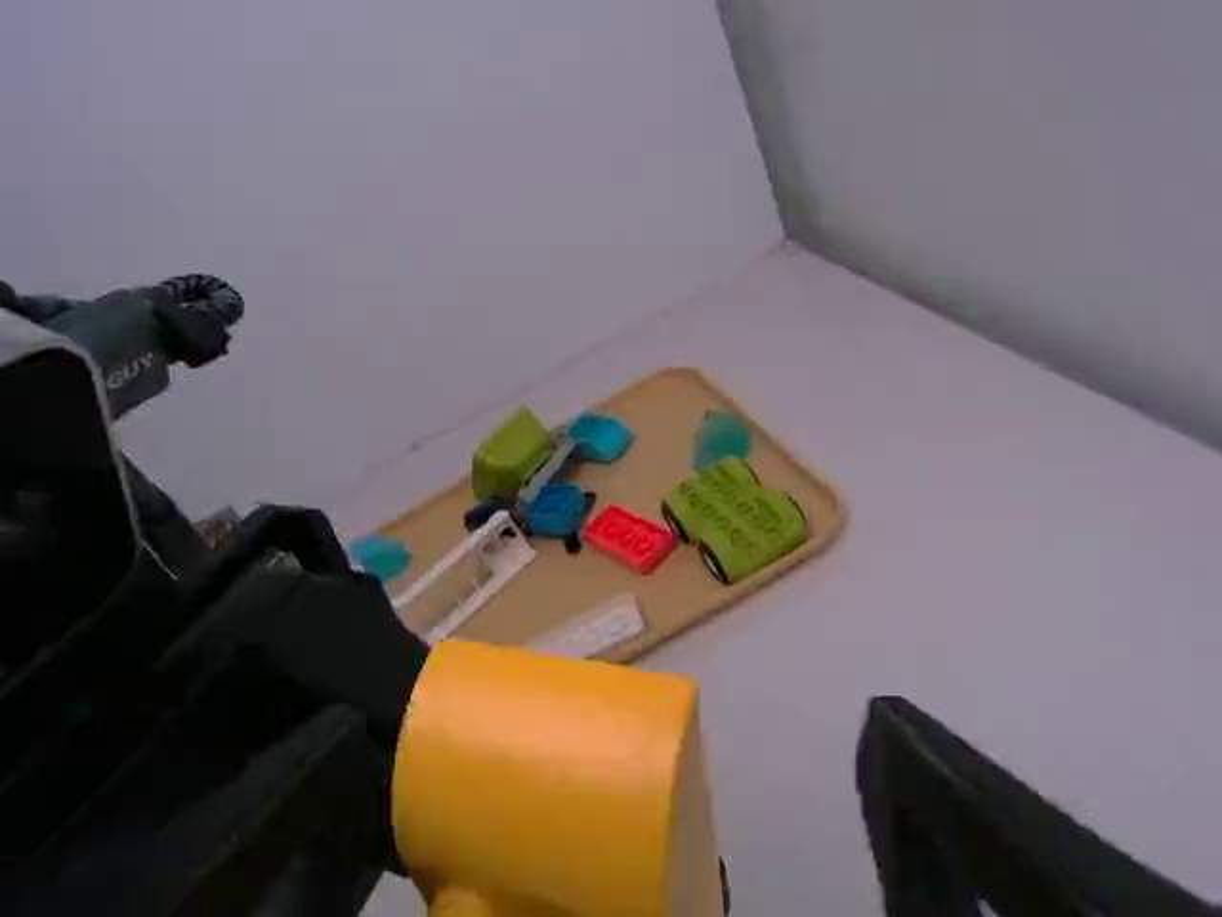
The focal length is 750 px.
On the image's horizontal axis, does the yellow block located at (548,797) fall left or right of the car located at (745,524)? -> left
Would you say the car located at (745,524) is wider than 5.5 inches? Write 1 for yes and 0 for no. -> 0
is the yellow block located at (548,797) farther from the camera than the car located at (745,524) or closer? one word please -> closer
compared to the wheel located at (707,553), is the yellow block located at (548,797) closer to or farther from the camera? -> closer
